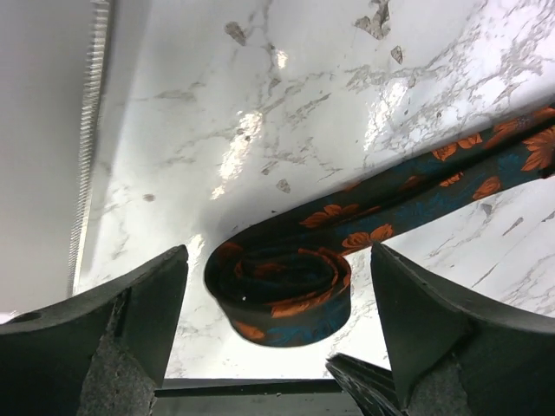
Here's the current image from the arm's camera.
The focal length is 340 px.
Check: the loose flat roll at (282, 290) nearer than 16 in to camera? Yes
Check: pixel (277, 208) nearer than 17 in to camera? Yes
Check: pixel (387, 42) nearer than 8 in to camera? Yes
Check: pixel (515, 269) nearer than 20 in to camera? Yes
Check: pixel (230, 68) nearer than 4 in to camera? No
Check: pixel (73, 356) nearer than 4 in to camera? Yes
